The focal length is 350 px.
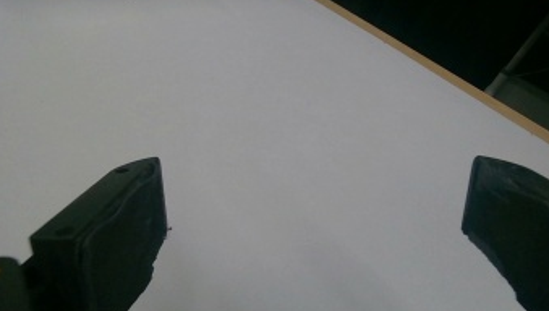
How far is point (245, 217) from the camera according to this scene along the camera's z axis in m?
0.19

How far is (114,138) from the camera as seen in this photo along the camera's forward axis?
20.4cm

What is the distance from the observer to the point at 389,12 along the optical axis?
4.943 ft

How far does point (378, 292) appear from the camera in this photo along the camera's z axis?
177 mm

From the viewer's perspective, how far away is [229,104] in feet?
0.85

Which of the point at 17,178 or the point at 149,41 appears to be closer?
the point at 17,178

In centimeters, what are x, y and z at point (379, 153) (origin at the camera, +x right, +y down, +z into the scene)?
(8.0, -0.2, 26.6)

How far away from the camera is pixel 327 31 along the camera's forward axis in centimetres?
42.3

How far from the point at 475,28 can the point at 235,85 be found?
1792 millimetres

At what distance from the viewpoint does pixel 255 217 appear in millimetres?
190

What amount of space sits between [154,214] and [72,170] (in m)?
0.12

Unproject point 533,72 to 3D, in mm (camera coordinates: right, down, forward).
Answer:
(1136, -366, 1494)

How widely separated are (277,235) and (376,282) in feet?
0.18

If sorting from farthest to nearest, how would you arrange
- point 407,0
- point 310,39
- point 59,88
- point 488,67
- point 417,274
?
point 488,67
point 407,0
point 310,39
point 59,88
point 417,274

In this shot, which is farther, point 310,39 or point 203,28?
point 310,39

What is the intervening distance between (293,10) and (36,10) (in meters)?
0.28

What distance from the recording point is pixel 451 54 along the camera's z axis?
1810 mm

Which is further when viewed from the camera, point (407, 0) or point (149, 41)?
point (407, 0)

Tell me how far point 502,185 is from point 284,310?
0.11 m

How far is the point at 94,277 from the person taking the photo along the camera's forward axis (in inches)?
2.52

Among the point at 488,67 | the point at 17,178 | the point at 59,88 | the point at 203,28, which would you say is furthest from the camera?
the point at 488,67

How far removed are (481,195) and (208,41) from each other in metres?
0.28

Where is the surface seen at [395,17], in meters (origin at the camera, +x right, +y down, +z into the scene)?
(0.550, -0.627, 1.563)
